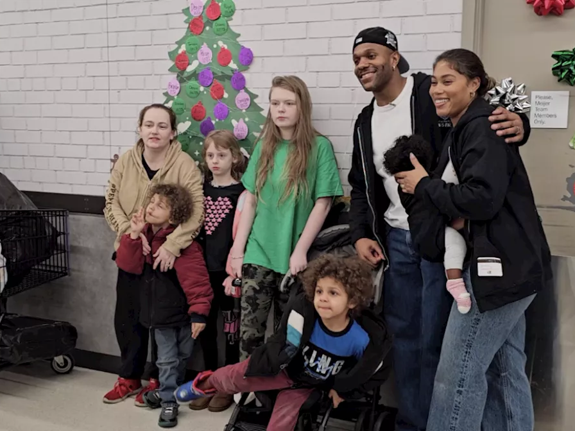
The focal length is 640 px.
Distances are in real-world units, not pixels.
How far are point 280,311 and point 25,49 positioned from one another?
2411mm

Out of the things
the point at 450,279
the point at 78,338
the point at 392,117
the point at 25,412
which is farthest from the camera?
the point at 78,338

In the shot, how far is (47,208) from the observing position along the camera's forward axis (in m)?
4.09

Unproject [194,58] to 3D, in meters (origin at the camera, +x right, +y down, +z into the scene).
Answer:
(-0.52, -0.87, 3.55)

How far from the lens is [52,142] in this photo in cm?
407

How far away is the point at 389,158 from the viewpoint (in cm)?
237

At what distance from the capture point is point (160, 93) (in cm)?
368

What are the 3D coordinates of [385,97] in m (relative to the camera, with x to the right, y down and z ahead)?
(0.43, -0.52, 2.78)

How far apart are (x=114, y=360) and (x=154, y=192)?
1.26 metres

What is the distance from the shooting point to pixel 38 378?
12.5ft

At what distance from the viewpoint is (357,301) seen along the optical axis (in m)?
2.56

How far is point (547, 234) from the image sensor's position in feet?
9.51

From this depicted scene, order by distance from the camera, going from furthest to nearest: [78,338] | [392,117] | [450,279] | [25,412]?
[78,338], [25,412], [392,117], [450,279]

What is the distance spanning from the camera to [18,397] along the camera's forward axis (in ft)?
11.6

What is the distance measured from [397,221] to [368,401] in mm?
809

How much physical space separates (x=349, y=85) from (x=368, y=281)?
109 cm

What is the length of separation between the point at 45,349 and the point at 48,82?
1.66 meters

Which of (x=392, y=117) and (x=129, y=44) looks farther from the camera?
(x=129, y=44)

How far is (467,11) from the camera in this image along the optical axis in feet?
9.42

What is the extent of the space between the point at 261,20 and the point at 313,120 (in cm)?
60

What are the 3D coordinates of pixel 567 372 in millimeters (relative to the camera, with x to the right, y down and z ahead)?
(1237, 695, 2794)

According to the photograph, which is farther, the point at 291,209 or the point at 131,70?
the point at 131,70

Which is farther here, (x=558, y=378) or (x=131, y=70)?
(x=131, y=70)
